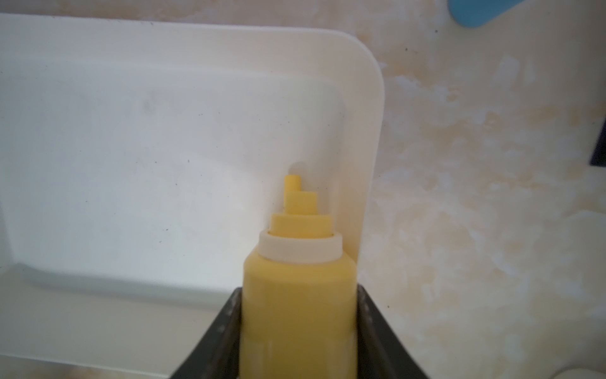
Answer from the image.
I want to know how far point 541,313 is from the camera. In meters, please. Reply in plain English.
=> The camera depth at point 541,313 is 0.153 metres.
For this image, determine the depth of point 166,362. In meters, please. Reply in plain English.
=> From the viewpoint of this photo, point 166,362 is 0.138 metres away.
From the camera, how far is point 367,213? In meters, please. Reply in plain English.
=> Looking through the camera, point 367,213 is about 0.146 metres away.
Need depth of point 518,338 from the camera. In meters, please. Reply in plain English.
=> The distance between the lens and point 518,338 is 0.158 metres.
